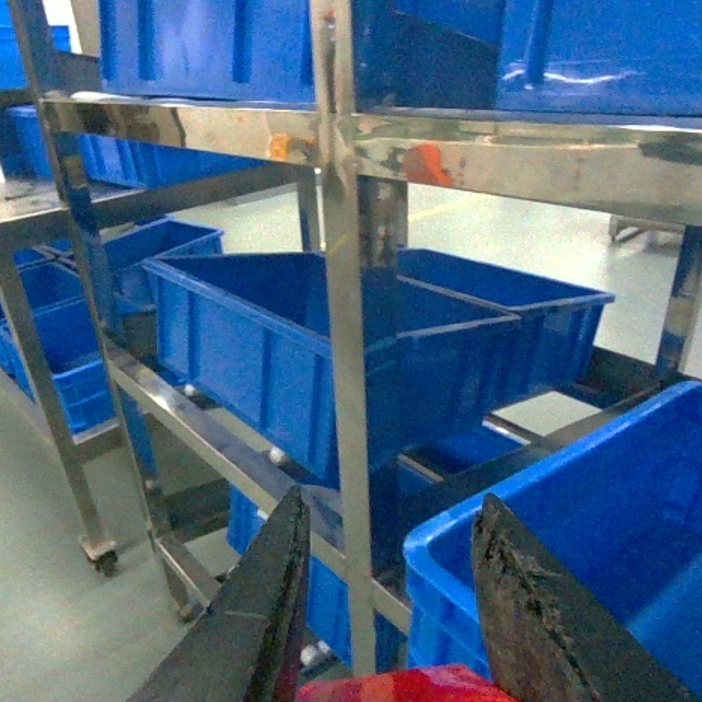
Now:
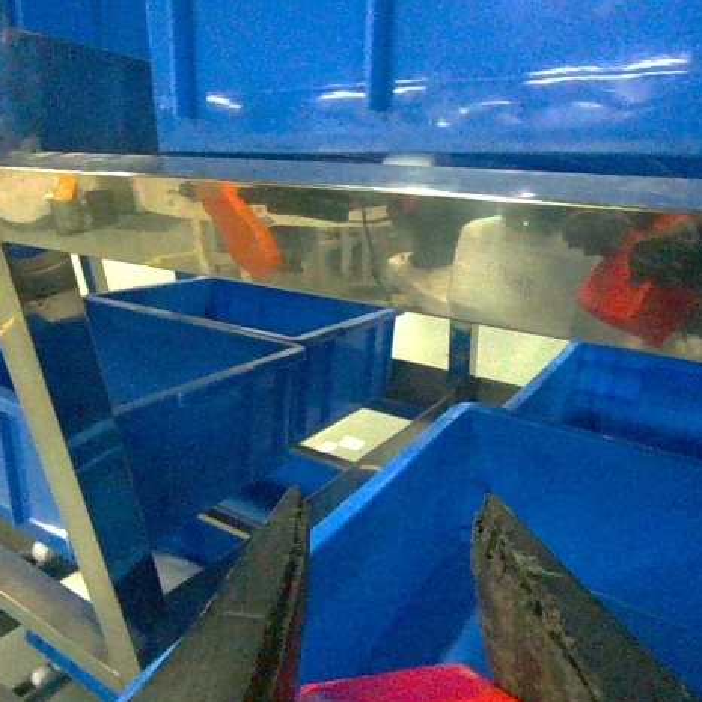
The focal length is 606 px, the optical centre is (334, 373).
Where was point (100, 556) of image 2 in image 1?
[364, 449]
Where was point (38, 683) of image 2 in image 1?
hidden
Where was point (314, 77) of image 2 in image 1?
[668, 46]
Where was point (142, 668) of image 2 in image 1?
[371, 553]
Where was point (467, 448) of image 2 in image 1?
[689, 425]
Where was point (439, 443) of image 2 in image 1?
[659, 416]
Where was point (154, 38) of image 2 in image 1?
[511, 15]
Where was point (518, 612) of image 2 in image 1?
on the gripper
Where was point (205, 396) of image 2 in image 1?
[433, 345]
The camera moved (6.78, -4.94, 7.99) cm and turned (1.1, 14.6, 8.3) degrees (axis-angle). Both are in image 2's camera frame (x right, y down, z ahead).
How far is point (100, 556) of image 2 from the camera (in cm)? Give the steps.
In image 1: (364, 449)
Lens distortion: small
Without the rotation = (364, 449) rotated by (-1.1, -14.6, -8.3) degrees = (220, 468)
Parallax in x = 220 - 100 = 120 px
Pixels from centre = 220 - 334 = -114 px
Depth = (focal length · move right - pixels from centre · move ahead) / parallax = (606 · 6.78 - (-114) · 7.99) / 120 = (4108.68 - (-910.86)) / 120 = 5019.54 / 120 = 41.8 cm
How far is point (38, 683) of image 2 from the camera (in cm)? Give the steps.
In image 1: hidden, so can't triangulate
Estimated depth ≈ 96.1 cm
